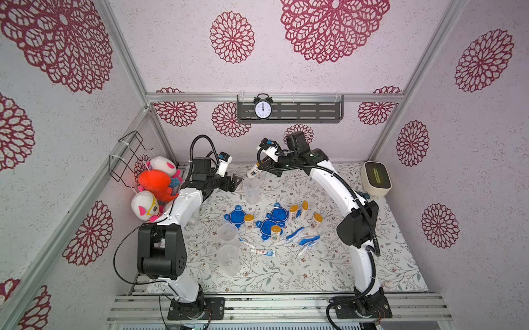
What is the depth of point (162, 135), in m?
1.090
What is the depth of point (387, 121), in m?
1.064
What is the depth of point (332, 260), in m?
0.875
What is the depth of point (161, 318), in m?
0.732
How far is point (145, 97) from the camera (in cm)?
92.7
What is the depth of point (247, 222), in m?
0.890
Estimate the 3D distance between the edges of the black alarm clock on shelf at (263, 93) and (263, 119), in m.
0.125
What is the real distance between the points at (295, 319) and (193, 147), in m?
0.713
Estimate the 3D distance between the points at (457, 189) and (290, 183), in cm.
68.6
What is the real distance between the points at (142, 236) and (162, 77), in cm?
73.6
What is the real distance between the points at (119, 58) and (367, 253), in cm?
113.1
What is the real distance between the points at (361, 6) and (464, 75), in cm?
42.2
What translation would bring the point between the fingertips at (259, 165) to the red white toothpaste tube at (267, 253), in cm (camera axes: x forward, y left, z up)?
2.9, -3.6, -37.6
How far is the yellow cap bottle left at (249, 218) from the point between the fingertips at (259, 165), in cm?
22.9
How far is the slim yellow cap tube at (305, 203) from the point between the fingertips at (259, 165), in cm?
27.1
